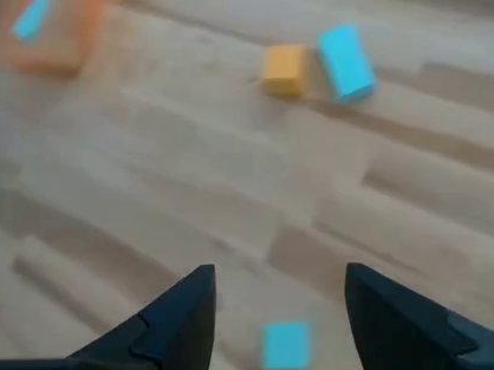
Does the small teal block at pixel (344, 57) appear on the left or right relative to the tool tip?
It's right for the small teal block at pixel (344, 57).
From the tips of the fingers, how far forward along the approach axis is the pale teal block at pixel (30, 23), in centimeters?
Looks like 32.9 cm.
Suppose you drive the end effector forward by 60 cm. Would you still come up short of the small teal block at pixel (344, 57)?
No
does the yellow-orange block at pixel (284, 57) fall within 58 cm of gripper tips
Yes
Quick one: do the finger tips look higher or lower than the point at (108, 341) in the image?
The finger tips are higher in the image.
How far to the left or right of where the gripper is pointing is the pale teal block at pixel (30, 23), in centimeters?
Should be 23.1 cm to the left.
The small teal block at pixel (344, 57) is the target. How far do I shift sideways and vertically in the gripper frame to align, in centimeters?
To center the small teal block at pixel (344, 57) on the tool axis, the gripper moves 6.9 cm to the right and 6.7 cm up.
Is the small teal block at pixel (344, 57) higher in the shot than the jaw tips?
Yes.
